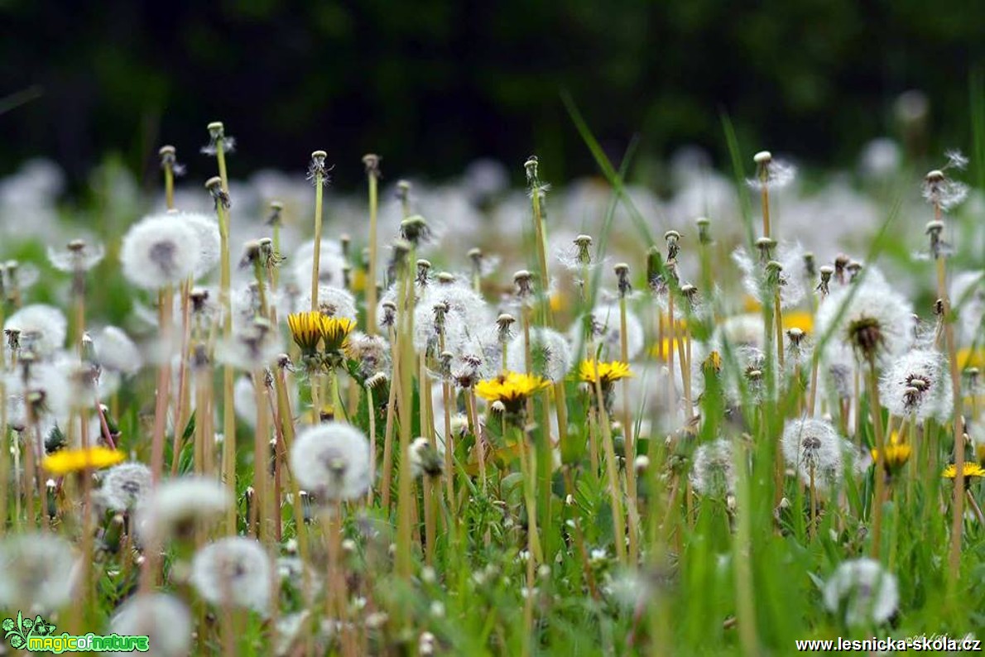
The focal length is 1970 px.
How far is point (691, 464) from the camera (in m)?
1.135
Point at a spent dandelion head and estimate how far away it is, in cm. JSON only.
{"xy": [332, 461], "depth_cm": 96.8}
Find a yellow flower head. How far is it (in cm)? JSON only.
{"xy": [81, 460], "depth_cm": 101.6}
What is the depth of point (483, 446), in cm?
127.3
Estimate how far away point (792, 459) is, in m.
1.200
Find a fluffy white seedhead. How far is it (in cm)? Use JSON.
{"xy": [867, 318], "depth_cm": 102.6}
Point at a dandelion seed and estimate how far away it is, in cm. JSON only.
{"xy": [233, 574], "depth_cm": 92.4}
